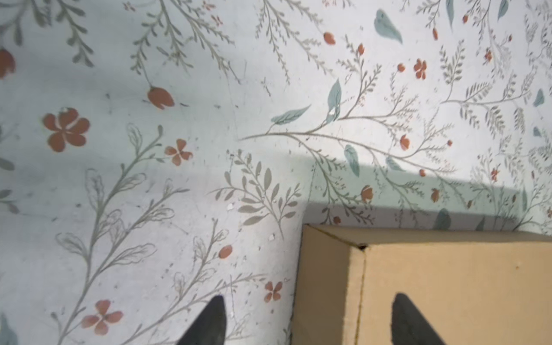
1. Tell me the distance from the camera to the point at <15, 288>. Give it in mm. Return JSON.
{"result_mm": 133}
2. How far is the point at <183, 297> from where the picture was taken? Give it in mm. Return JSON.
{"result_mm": 160}
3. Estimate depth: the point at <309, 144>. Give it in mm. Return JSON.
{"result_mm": 185}
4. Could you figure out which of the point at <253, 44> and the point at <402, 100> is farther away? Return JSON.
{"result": "point at <402, 100>"}
